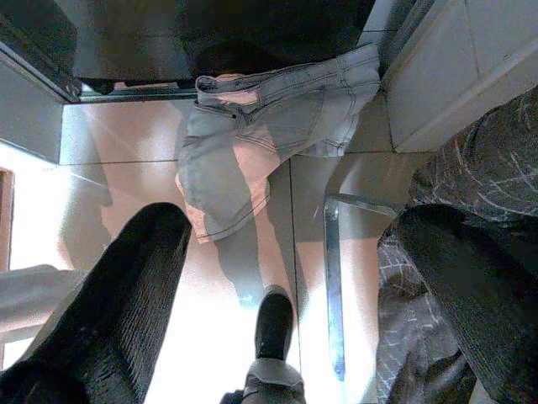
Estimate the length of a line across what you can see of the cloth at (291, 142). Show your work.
Real size ~ 33.0 cm
Endpoints: (178, 164), (354, 130)
Apparent size = sqrt((354 - 178)**2 + (164 - 130)**2) = 179 px
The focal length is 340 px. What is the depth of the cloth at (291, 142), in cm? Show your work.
Distance = focal length * real size / apparent size = 340 * 33.0 / 179 = 62.7 cm
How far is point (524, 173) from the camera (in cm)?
16.6
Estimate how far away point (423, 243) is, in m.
0.091
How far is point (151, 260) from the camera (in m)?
0.075
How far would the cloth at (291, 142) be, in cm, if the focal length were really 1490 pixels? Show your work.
Distance = focal length * real size / apparent size = 1490 * 33.0 / 179 = 274.7 cm
